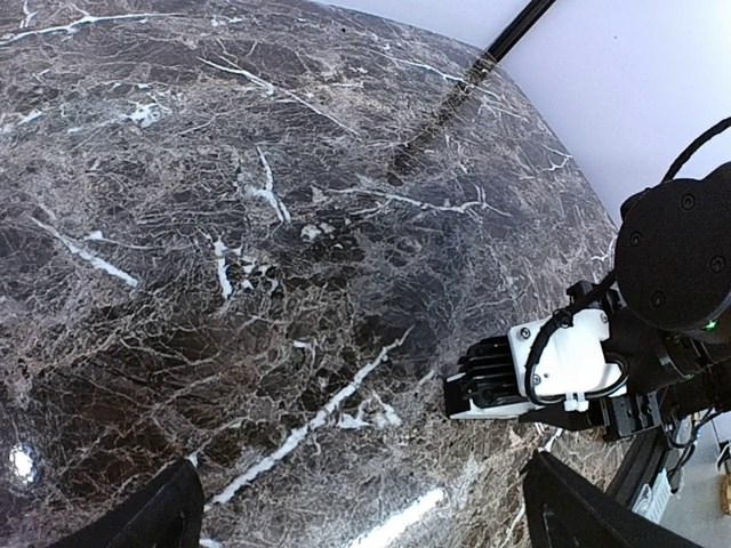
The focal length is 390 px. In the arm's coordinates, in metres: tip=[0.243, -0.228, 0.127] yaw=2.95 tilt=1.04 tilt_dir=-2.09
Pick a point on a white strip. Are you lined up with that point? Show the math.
White strip: at (298, 434)
Going straight down, the gripper lands at: (256, 482)
Offset right in the image ~ 0.023 m
Offset up in the image ~ 0.029 m
Image right, in the arm's axes = (cos(yaw), sin(yaw)) = (cos(2.95), sin(2.95)) = (-0.982, 0.190)
Image up, in the arm's axes = (-sin(yaw), cos(yaw)) = (-0.190, -0.982)
Move = offset right * image right + offset up * image up = 0.023 * (-0.982, 0.190) + 0.029 * (-0.190, -0.982) = (-0.028, -0.024) m
Goal = tip + move = (0.243, -0.228) + (-0.028, -0.024) = (0.215, -0.252) m
Distance to move = sqrt((-0.028)**2 + (-0.024)**2) = 0.037 m
Lined up (within 0.02 m)? 0.037 >= 0.02, so no
